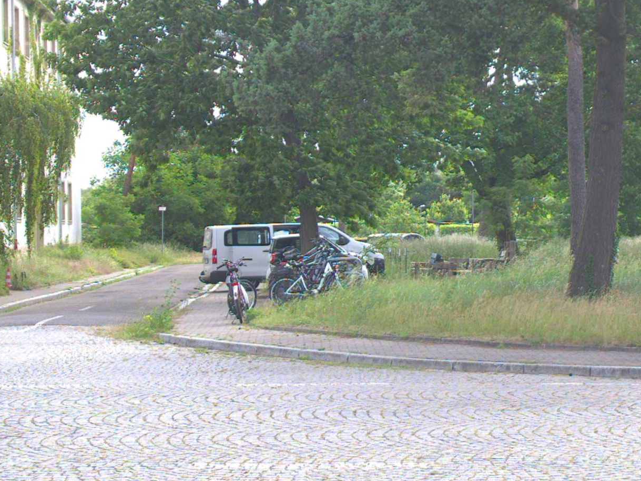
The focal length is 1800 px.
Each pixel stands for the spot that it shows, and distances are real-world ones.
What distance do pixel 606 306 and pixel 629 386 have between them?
1020 centimetres

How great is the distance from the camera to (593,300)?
28630 mm

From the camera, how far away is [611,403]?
15.1 meters

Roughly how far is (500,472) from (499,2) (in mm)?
14737

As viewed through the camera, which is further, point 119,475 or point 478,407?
point 478,407

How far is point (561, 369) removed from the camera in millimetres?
20101

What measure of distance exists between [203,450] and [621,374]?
8.30m

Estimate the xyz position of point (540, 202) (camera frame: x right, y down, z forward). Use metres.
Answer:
(7.52, -1.28, 61.57)

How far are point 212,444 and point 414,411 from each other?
262cm

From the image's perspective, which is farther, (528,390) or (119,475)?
(528,390)

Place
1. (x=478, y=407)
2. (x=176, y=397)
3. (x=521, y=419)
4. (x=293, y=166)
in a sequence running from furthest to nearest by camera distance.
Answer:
(x=293, y=166)
(x=176, y=397)
(x=478, y=407)
(x=521, y=419)

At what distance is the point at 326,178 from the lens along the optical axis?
4252 centimetres

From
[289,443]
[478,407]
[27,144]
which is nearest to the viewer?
[289,443]

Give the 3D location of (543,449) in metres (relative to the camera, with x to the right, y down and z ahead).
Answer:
(1.54, 1.43, 12.39)

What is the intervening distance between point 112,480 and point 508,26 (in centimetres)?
1533

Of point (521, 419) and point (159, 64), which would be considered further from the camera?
point (159, 64)

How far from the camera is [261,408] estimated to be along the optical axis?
49.4 ft

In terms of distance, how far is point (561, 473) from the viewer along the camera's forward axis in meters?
11.2

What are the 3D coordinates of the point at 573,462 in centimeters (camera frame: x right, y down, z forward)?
(167, 145, 1185)

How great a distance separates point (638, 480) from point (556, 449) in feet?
4.89

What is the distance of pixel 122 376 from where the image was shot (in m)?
19.2

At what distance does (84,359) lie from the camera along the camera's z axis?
22.0 m

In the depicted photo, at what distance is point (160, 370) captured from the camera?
20.1 metres
